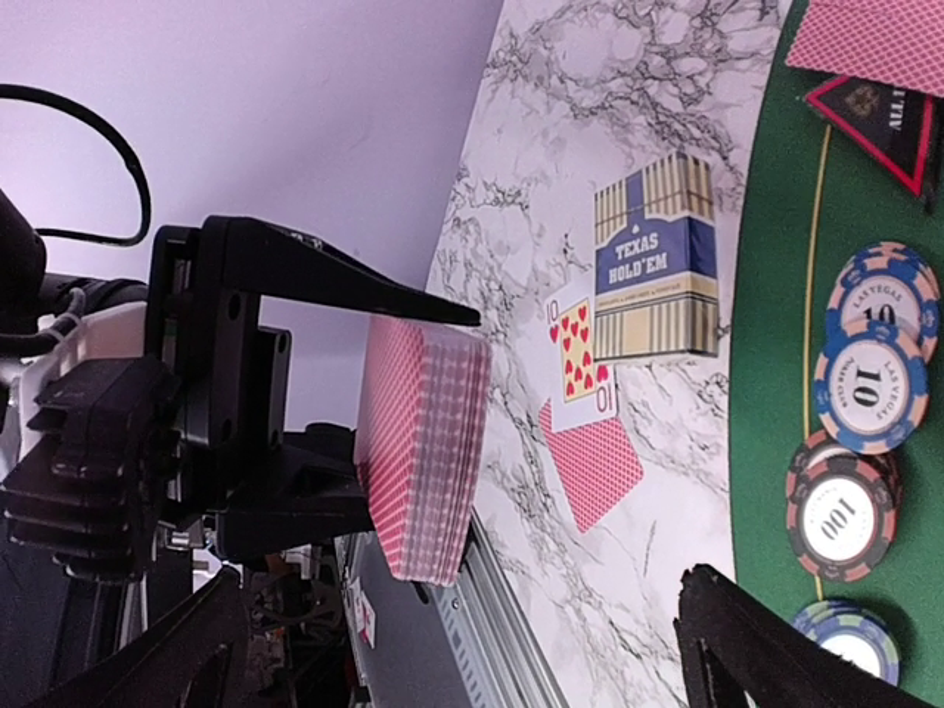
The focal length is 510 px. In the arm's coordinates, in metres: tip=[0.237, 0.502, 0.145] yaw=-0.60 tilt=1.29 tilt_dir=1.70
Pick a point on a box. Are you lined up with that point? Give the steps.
Box: at (654, 235)
Where the gripper would land, going straight down: (784, 549)
Gap right in the picture ~ -0.036 m
Gap up in the picture ~ 0.135 m
Picture right, in the arm's axes = (cos(yaw), sin(yaw)) = (cos(-0.60), sin(-0.60)) = (0.825, -0.565)
Picture up, in the arm's axes = (-sin(yaw), cos(yaw)) = (0.565, 0.825)
Move = gap right * picture right + gap up * picture up = -0.036 * (0.825, -0.565) + 0.135 * (0.565, 0.825) = (0.047, 0.132) m
Target = tip + move = (0.237, 0.502) + (0.047, 0.132) = (0.284, 0.634) m
Length of the move = sqrt(0.047**2 + 0.132**2) = 0.140 m
Lined up (within 0.02 m)? 0.140 >= 0.02, so no
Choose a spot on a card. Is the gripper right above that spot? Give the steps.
Card: at (584, 384)
Where the gripper would land, going straight down: (784, 549)
Gap right in the picture ~ -0.126 m
Gap up in the picture ~ 0.093 m
Picture right, in the arm's axes = (cos(yaw), sin(yaw)) = (cos(-0.60), sin(-0.60)) = (0.825, -0.565)
Picture up, in the arm's axes = (-sin(yaw), cos(yaw)) = (0.565, 0.825)
Move = gap right * picture right + gap up * picture up = -0.126 * (0.825, -0.565) + 0.093 * (0.565, 0.825) = (-0.051, 0.148) m
Target = tip + move = (0.237, 0.502) + (-0.051, 0.148) = (0.186, 0.650) m
Length of the move = sqrt((-0.051)**2 + 0.148**2) = 0.157 m
Lined up (within 0.02 m)? 0.157 >= 0.02, so no
